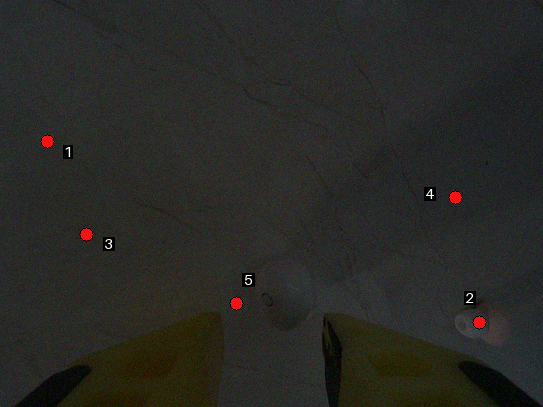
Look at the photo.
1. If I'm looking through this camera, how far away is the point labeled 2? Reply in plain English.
Measured from the camera, the point labeled 2 is 0.142 meters away.
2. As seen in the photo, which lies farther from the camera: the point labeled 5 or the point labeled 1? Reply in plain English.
Looking at the point labeled 5 and the point labeled 1, the one further back is the point labeled 5.
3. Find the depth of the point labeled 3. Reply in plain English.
The point labeled 3 appears at a camera distance of 0.075 meters.
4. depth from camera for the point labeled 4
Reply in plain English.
The point labeled 4 sits 0.115 meters from the camera.
